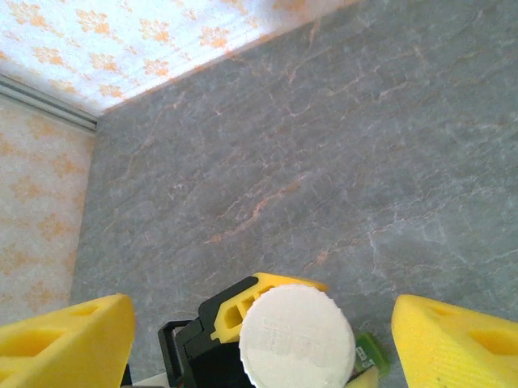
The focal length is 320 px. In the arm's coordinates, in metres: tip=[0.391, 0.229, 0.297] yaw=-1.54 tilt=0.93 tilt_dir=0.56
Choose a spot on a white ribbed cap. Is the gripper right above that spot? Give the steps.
White ribbed cap: at (297, 339)
Where the gripper would land: (312, 306)
Error right in the image ~ -0.004 m
Error up in the image ~ -0.012 m
Image right, in the arm's axes = (cos(yaw), sin(yaw)) = (cos(-1.54), sin(-1.54)) = (0.031, -1.000)
Image up, in the arm's axes = (-sin(yaw), cos(yaw)) = (1.000, 0.031)
Move = error right * image right + error up * image up = -0.004 * (0.031, -1.000) + (-0.012) * (1.000, 0.031) = (-0.012, 0.004) m
Target = tip + move = (0.391, 0.229) + (-0.012, 0.004) = (0.379, 0.233) m
Length of the move = sqrt((-0.012)**2 + 0.004**2) = 0.013 m
Lined up (within 0.02 m)? 0.013 < 0.02, so yes
